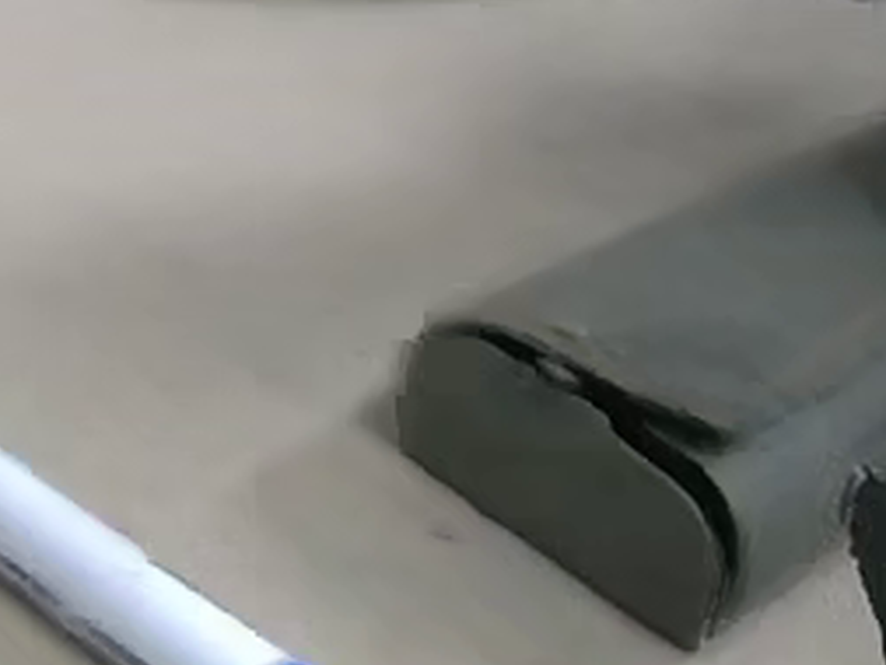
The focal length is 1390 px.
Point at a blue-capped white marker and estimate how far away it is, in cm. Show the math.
Pixel: (190, 656)
Endpoints: (106, 659), (169, 576)
Size in pixels = √((169 - 106)² + (659 - 576)²) = 104 px
Real size ≈ 1.2 cm
Depth = focal length · real size / size in pixels = 1390 · 1.2 / 104 = 16.0 cm
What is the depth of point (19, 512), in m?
0.172
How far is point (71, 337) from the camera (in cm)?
22.3
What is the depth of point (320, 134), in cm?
28.5
